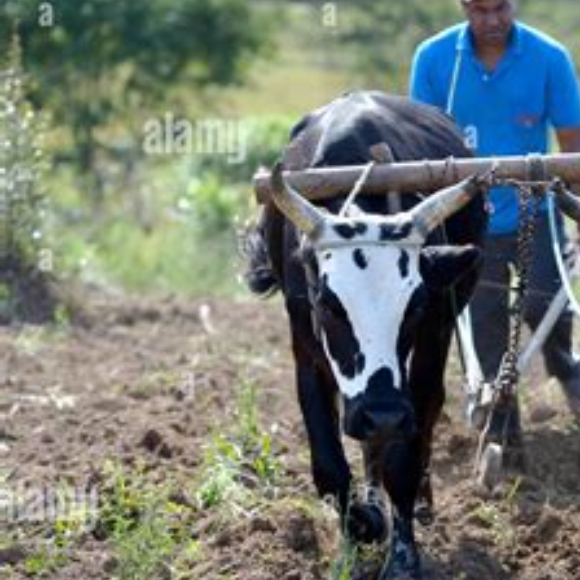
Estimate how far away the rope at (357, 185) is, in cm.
1487.5
